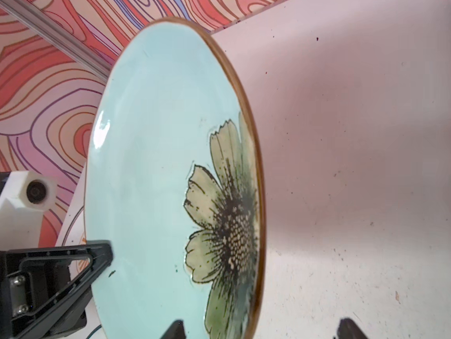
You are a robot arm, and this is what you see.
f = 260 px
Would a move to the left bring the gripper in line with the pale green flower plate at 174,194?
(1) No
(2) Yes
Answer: 2
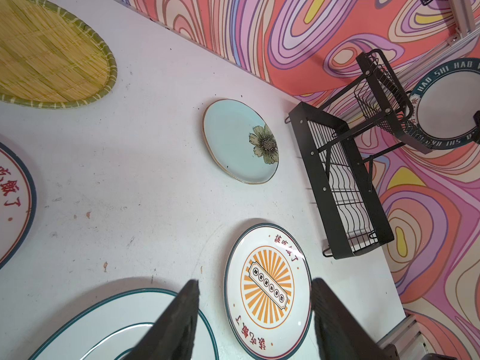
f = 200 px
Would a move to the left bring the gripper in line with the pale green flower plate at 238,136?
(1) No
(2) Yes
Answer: 2
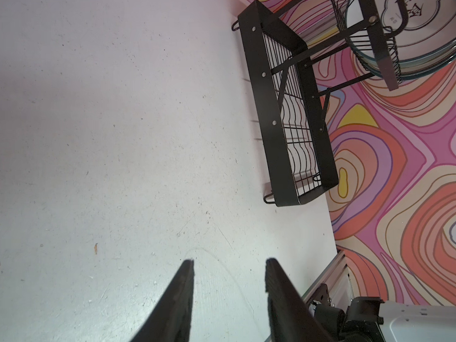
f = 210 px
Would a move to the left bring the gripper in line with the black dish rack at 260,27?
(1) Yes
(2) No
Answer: 2
